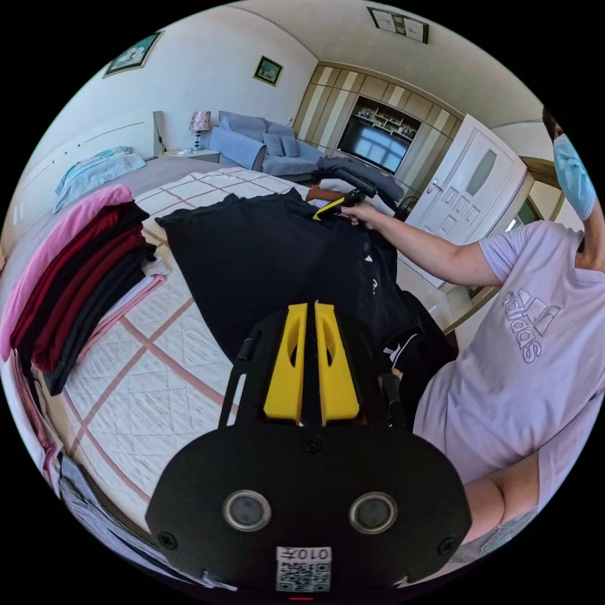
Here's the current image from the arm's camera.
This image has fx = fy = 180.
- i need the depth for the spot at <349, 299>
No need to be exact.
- 418mm
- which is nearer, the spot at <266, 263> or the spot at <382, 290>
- the spot at <266, 263>
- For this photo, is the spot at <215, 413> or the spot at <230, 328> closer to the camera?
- the spot at <215, 413>
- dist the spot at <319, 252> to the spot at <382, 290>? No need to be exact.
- 234mm
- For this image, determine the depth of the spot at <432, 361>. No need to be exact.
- 429mm
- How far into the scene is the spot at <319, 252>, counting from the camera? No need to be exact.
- 478mm
